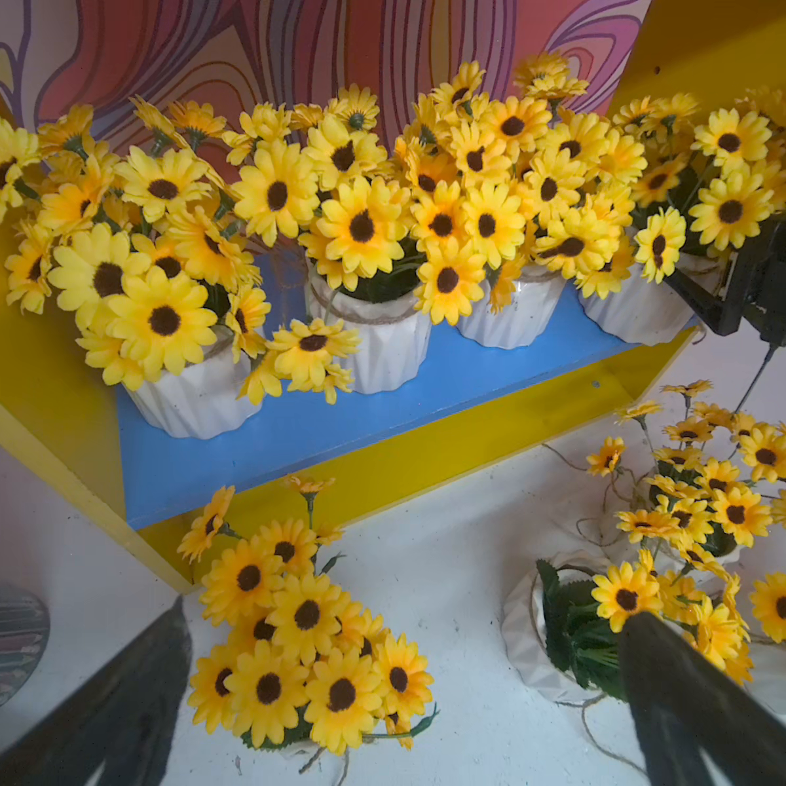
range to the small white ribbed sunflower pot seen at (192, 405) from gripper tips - 21.0 cm.
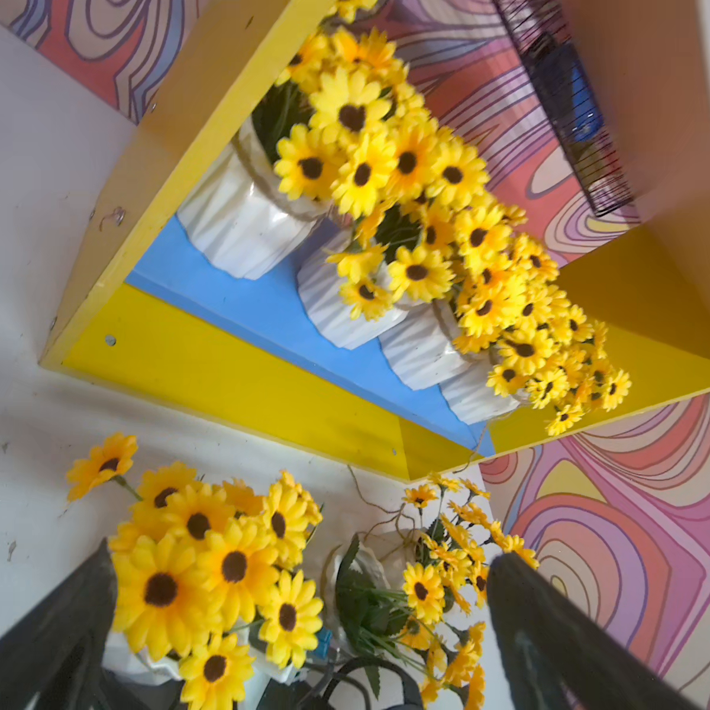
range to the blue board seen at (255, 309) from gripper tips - 22.3 cm.
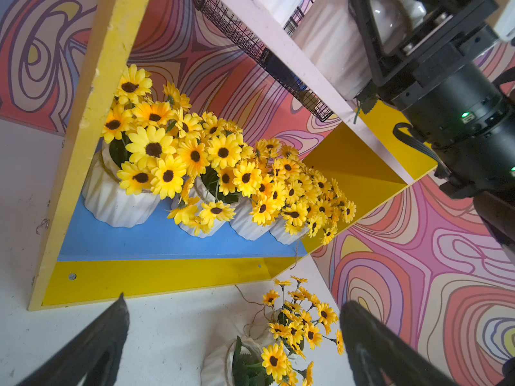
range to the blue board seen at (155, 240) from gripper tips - 23.1 cm.
